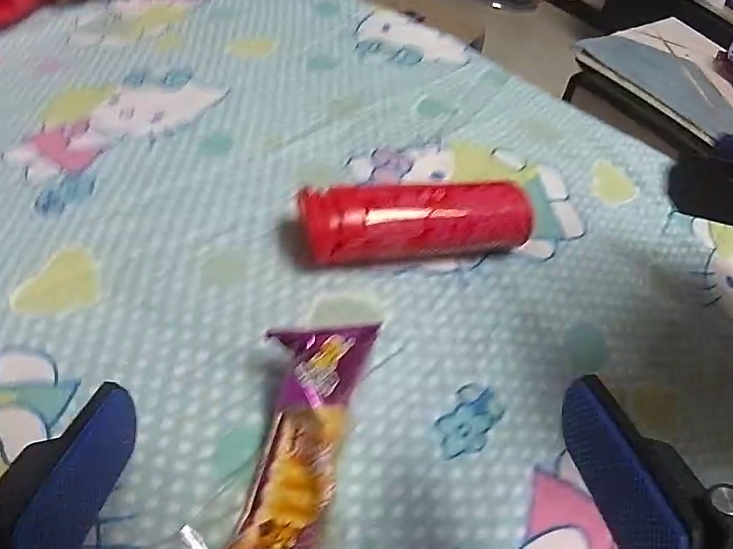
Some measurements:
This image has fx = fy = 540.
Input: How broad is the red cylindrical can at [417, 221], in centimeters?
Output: approximately 2.9 cm
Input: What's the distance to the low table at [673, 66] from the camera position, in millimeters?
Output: approximately 853 mm
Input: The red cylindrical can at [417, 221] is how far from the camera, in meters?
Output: approximately 0.199 m
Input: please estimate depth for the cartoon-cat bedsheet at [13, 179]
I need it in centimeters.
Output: approximately 21.8 cm
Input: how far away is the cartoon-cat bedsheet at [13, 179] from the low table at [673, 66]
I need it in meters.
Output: approximately 1.070 m
